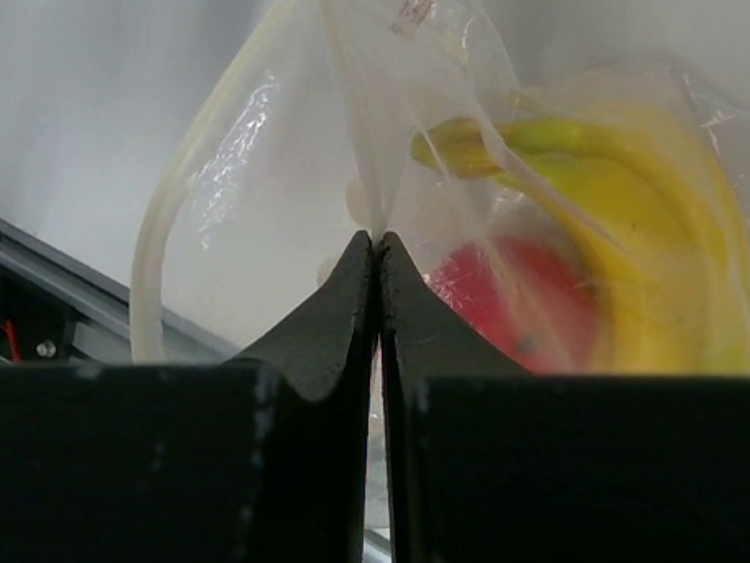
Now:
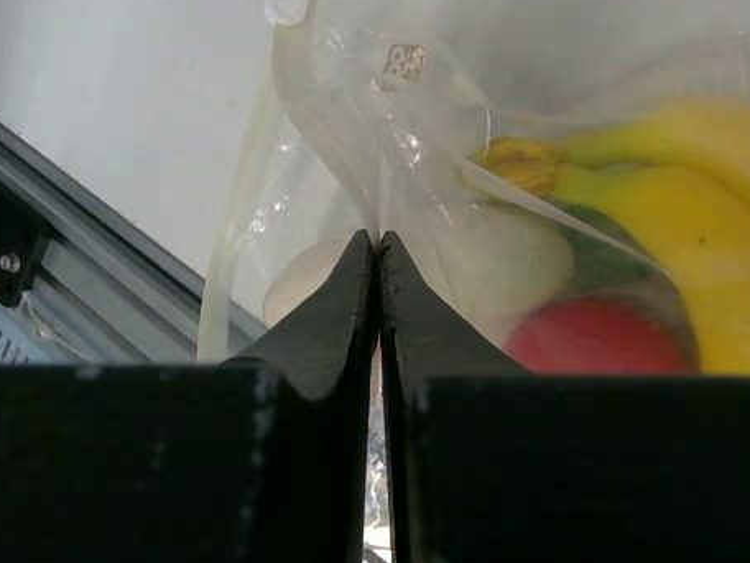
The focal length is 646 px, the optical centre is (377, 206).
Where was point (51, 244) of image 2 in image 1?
[78, 326]
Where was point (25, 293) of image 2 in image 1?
hidden
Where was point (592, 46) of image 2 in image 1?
[486, 83]
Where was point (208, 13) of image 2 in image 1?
[173, 108]
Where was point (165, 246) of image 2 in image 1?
[174, 311]
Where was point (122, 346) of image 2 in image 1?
hidden
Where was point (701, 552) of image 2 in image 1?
on the gripper
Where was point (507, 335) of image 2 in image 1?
hidden
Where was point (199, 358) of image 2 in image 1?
hidden
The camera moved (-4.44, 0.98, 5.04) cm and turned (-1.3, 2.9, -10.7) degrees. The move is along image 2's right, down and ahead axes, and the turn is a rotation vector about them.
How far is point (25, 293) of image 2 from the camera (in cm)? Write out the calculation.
In image 1: hidden, so can't triangulate
Estimated depth ≈ 42.4 cm
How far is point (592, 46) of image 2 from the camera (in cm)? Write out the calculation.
In image 1: (486, 83)
Lens distortion: small
With the camera's turn undone = (486, 83) rotated by (1.3, -2.9, 10.7) degrees = (475, 88)
Shift in x = 475 − 592 = -117 px
Pixels from centre = 475 − 377 = 98 px
Depth = (focal length × move right − pixels from centre × move ahead) / shift = (646 × (-4.44) − 98 × 5.04) / (-117) = (-2868.24 − 493.92) / (-117) = -3362.16 / (-117) = 28.7 cm
